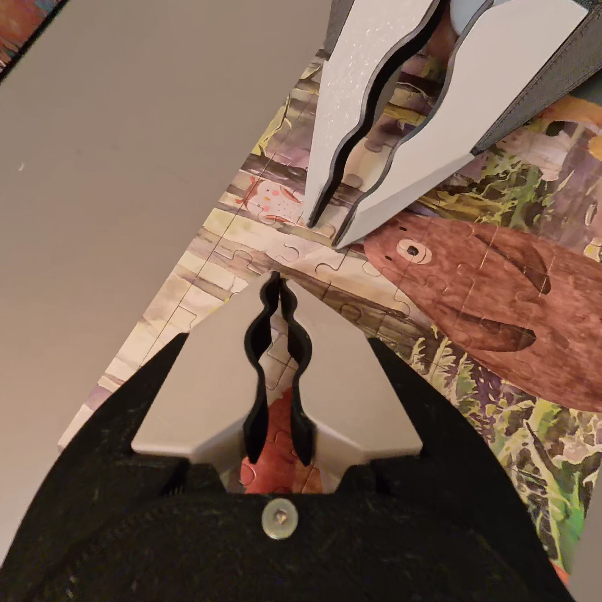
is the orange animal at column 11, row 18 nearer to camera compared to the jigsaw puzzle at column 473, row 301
no
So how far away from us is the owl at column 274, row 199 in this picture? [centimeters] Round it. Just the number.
17
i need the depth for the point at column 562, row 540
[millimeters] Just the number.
131
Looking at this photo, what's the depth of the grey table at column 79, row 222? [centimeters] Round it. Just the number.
16
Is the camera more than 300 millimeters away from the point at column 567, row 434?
no
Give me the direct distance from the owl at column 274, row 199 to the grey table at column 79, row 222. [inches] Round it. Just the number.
4
